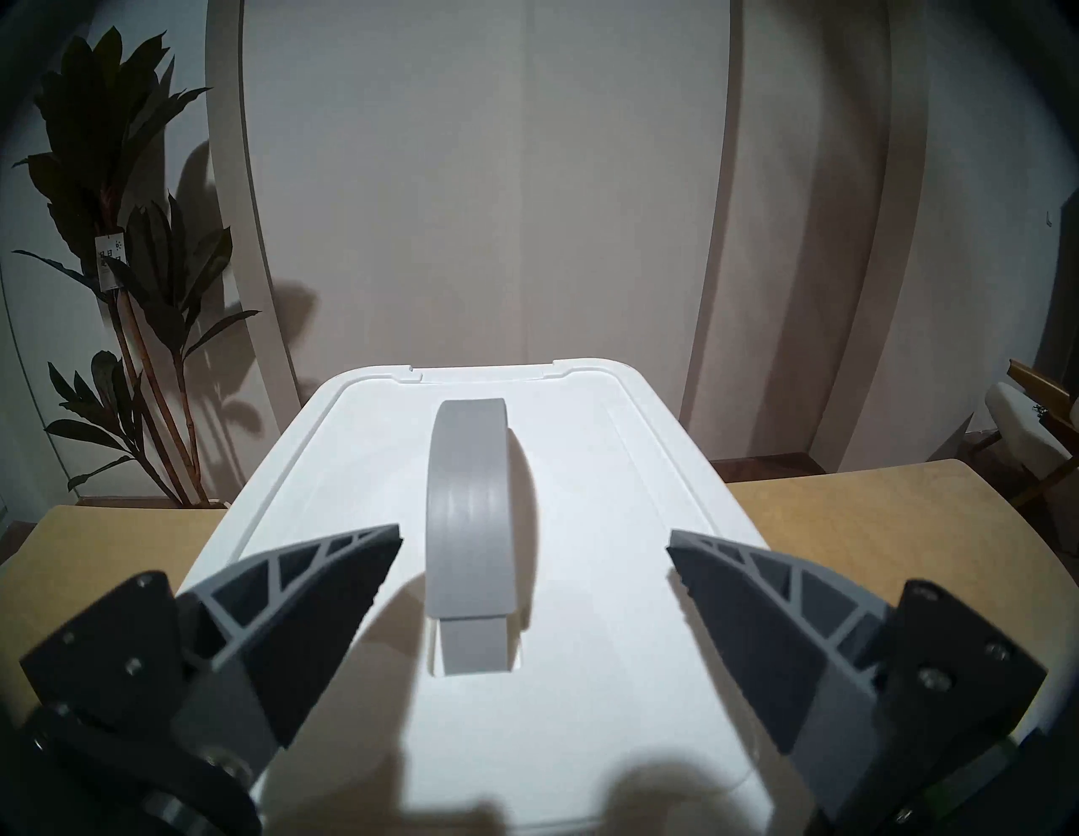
5.1 centimetres wide hole, the grey strap handle pass or not
Answer:
Yes
How long is the grey strap handle at its longest point?
Answer:
I'd say 8.9 centimetres.
What's the camera's distance to the grey strap handle?
Answer:
It's about 11.5 centimetres away.
